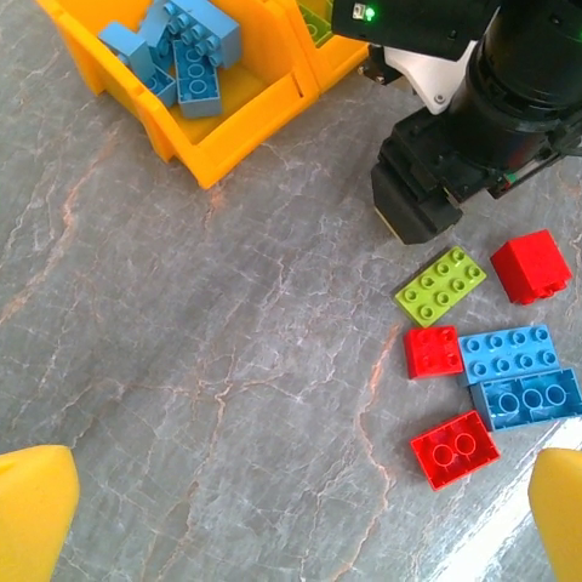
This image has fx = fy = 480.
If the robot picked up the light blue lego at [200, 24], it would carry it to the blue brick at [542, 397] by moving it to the right in the frame.
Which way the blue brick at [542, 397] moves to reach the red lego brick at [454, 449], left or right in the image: left.
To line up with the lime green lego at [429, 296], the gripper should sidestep right.
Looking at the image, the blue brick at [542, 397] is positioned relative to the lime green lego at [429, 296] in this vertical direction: down.
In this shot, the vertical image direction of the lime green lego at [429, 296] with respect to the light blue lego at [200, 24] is down.
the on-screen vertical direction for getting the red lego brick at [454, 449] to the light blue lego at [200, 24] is up
